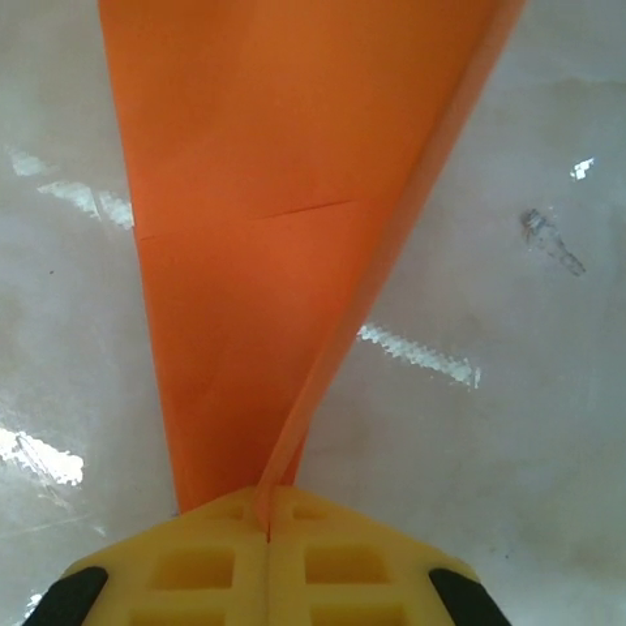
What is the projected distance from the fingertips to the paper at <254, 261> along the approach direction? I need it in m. 0.015
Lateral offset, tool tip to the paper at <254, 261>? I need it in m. left: 0.003
